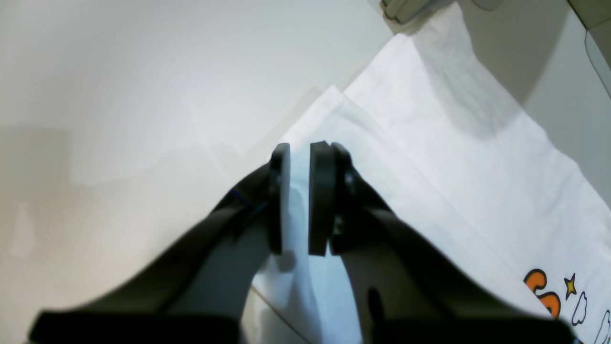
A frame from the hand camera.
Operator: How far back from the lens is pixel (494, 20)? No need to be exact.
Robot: About 28 centimeters.
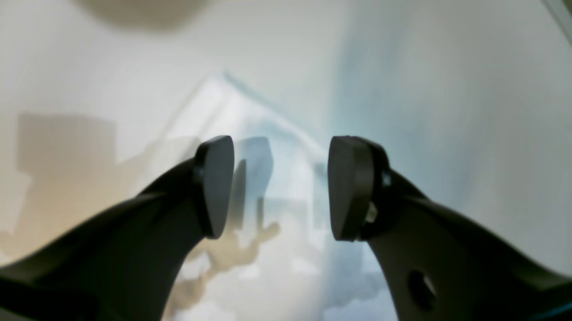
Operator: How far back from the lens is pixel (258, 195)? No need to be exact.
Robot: About 17 centimeters.
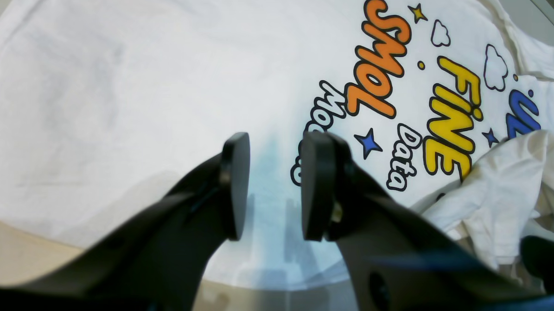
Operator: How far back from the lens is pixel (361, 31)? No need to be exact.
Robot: About 26 centimeters.
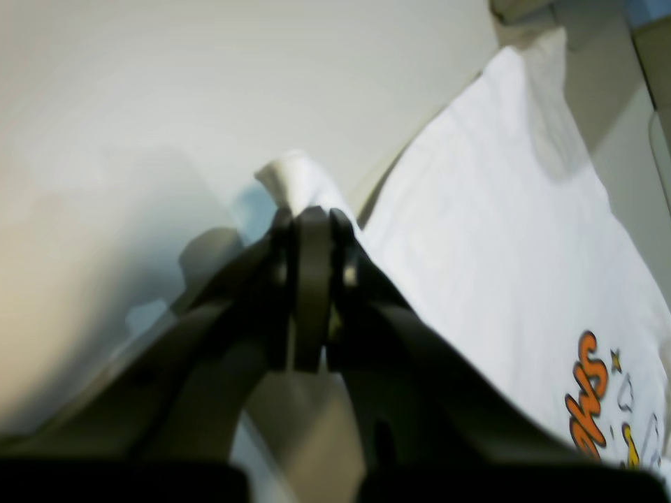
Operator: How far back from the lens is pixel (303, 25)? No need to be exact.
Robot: About 19 centimeters.
